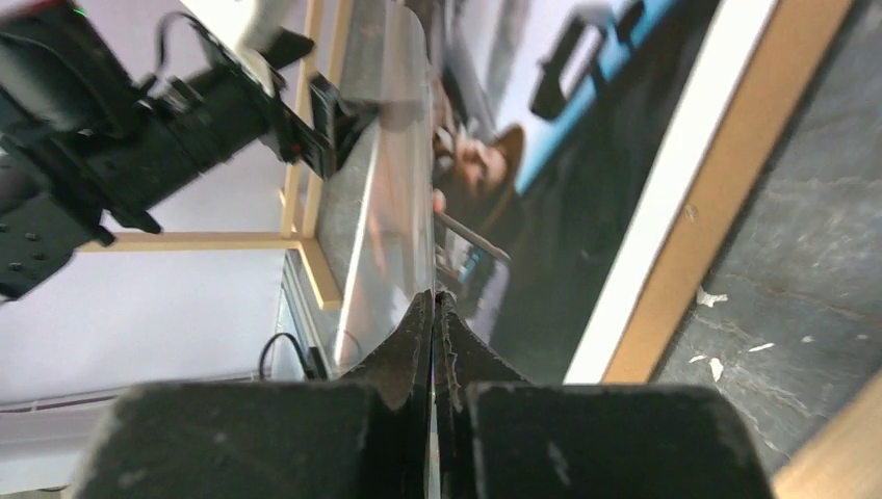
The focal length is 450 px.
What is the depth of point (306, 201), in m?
0.568
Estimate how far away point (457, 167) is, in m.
0.292
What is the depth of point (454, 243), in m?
0.296
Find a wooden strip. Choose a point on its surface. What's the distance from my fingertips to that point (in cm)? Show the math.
Where the fingertips would meet: at (433, 301), depth ≈ 15.0 cm
Wooden strip: at (800, 30), depth ≈ 13.4 cm
Forward = object depth − fingertip depth = 13.4 − 15.0 = -1.6 cm
Right of the fingertips ≈ 11.0 cm
Down from the fingertips ≈ -8.3 cm
Straight-line distance = √(forward² + right² + down²) = √((-1.6)² + 11.0² + (-8.3)²) = 13.9 cm
